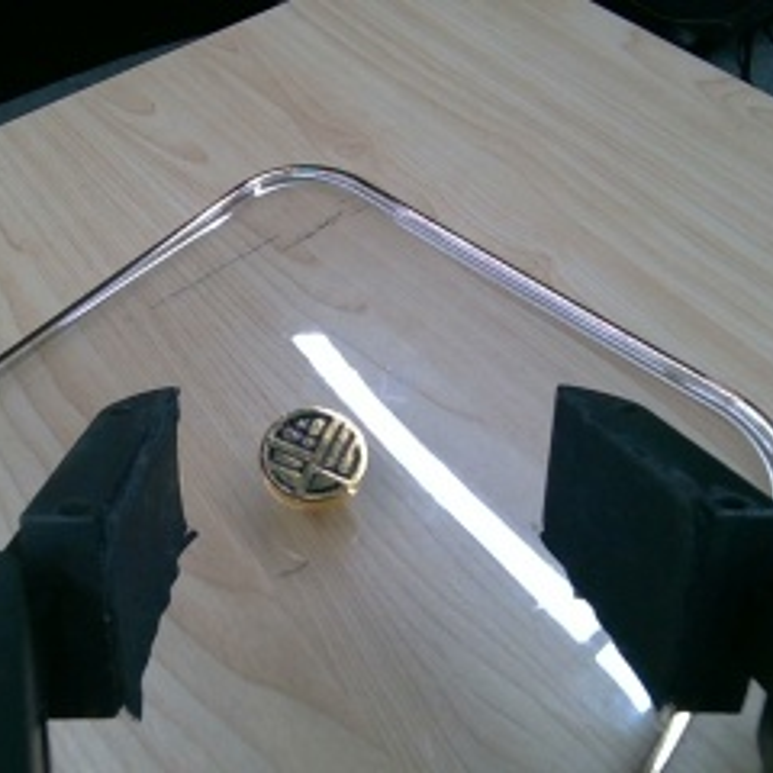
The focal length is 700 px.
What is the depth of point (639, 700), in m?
0.198
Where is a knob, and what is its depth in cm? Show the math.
Position in the image: (317, 452)
Endpoints: (259, 457), (365, 457)
Apparent size = 365 - 259 = 106 px
True size ≈ 3.2 cm
Depth = focal length * true size / apparent size = 700 * 3.2 / 106 = 21.1 cm
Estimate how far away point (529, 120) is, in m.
0.341
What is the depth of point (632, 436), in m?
0.085
